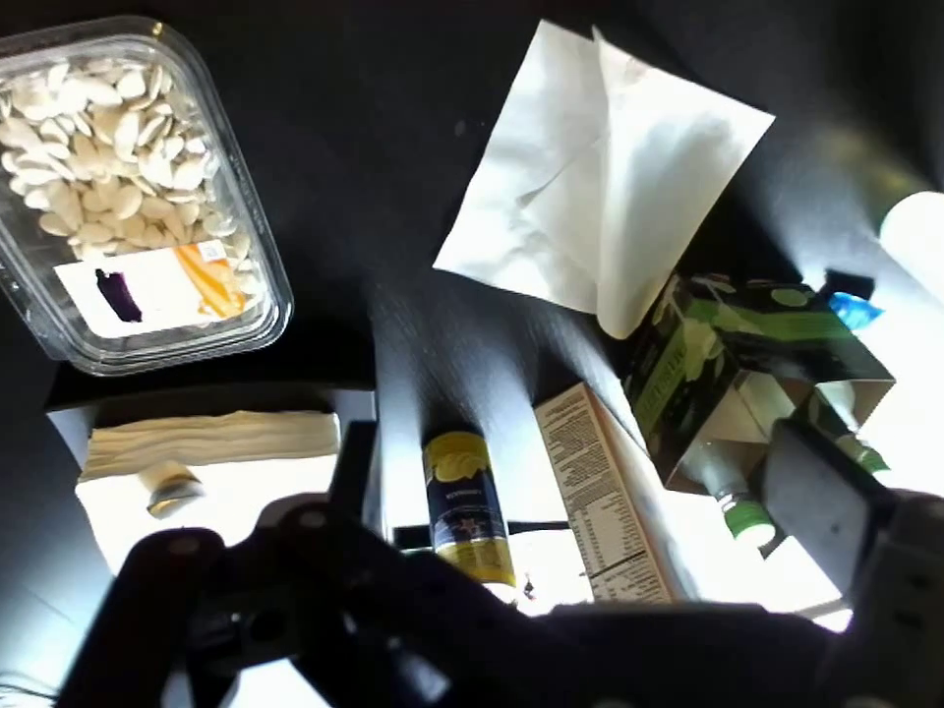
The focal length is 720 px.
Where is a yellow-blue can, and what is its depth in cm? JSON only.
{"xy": [464, 497], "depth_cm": 52.5}
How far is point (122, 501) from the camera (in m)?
0.455
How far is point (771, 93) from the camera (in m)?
0.431
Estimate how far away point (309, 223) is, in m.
0.452
